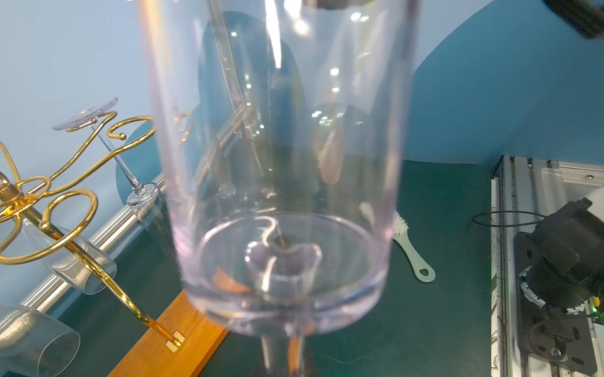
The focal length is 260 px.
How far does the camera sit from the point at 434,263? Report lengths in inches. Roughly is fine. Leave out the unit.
18
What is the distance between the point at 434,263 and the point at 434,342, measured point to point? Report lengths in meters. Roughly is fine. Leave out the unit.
0.12
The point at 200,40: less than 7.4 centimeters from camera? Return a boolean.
False
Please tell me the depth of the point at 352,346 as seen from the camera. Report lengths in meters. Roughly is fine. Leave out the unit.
0.37
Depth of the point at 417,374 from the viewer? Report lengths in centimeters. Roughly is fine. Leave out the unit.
34
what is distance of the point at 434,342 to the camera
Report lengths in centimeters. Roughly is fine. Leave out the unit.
37
